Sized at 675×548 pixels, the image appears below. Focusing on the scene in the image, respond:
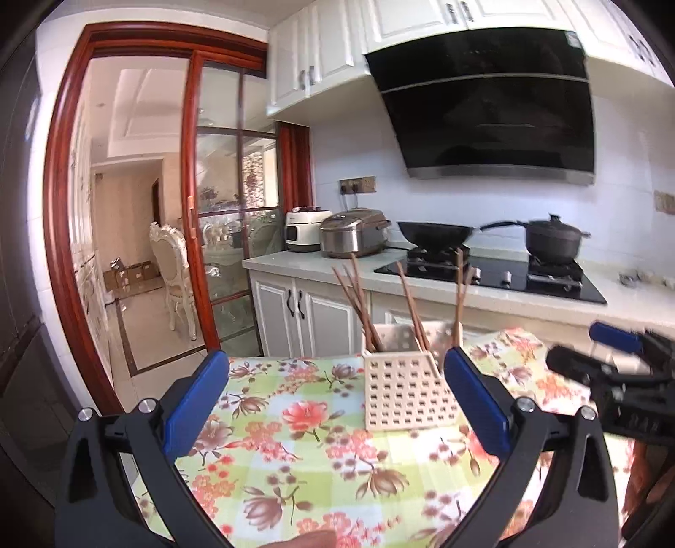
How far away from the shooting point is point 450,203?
1.15m

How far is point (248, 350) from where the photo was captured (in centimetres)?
161.2

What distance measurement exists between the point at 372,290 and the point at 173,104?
3.74 meters

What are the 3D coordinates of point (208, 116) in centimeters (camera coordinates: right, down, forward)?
(-74.3, -93.3, 116.1)

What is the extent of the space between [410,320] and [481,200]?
0.70 metres

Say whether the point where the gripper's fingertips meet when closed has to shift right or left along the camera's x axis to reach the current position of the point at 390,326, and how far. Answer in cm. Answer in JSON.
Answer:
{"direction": "right", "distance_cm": 7.9}

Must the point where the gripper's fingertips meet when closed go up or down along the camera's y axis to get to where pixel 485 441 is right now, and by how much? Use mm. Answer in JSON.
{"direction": "down", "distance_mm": 23}

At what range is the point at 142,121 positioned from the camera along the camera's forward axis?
8.263ft

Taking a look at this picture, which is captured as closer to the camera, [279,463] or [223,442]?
[279,463]

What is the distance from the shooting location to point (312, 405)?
41.0cm

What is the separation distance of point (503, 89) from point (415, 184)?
68.7 cm

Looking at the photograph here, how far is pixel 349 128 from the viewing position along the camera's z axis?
1.41 meters

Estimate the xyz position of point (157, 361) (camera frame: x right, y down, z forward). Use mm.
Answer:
(-1515, 708, 1736)

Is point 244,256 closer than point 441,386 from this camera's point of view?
No

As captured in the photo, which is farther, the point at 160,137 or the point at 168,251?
the point at 160,137

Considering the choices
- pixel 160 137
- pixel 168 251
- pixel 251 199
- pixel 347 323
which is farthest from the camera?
pixel 160 137

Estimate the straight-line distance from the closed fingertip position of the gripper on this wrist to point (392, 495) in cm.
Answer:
25.7

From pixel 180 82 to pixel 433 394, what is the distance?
3554 mm

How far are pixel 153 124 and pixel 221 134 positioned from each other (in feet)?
10.23

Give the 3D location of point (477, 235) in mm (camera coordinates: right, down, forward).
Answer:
(669, -197, 1102)

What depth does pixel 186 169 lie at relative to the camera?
110.1cm

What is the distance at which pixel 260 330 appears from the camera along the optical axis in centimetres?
144.3

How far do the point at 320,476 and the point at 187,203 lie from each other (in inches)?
52.05

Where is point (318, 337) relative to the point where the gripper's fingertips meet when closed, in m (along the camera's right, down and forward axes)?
(-0.077, 0.226, 0.977)

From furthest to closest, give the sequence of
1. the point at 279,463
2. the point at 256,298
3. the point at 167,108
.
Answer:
the point at 167,108 > the point at 256,298 > the point at 279,463

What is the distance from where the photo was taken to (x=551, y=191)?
31.89 inches

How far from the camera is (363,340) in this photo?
33.1 cm
